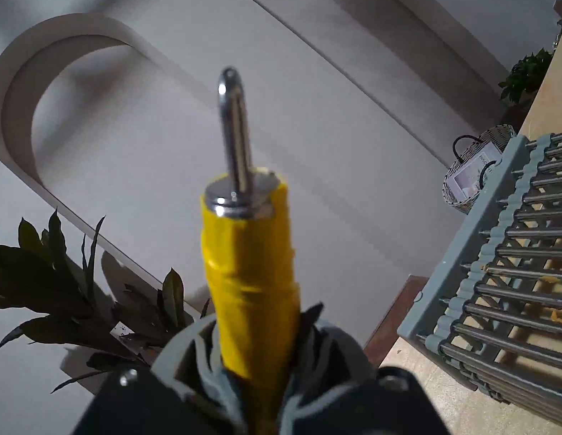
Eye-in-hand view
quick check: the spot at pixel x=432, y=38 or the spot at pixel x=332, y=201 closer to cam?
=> The spot at pixel x=332, y=201 is the nearer one.
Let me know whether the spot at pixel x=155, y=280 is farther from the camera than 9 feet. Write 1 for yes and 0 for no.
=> 0
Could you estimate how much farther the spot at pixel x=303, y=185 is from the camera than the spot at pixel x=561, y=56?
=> Estimated 4 feet.
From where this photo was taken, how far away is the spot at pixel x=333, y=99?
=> 5 feet from the camera.
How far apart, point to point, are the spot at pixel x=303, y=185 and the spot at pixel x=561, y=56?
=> The distance is about 4 feet.
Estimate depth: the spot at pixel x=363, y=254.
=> Approximately 6 feet.
